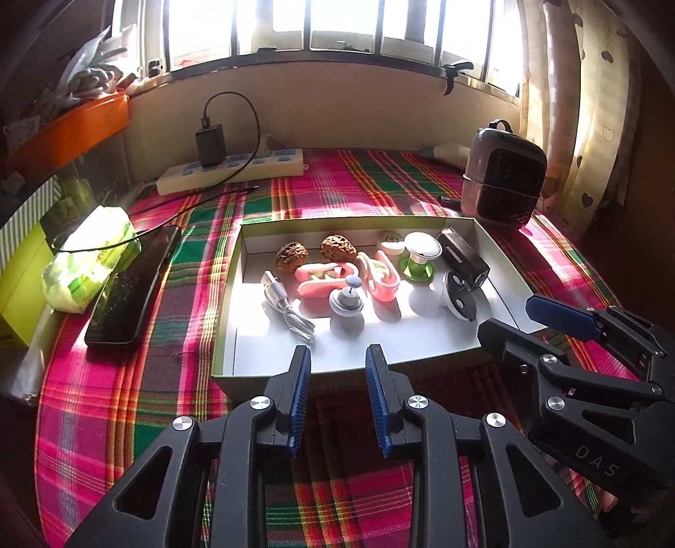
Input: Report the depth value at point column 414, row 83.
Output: 0.401m
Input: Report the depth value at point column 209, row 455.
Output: 0.064m
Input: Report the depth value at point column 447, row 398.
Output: 0.154m
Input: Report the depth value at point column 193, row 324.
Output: 0.186m
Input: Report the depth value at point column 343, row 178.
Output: 0.382m
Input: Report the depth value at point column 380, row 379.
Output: 0.091m
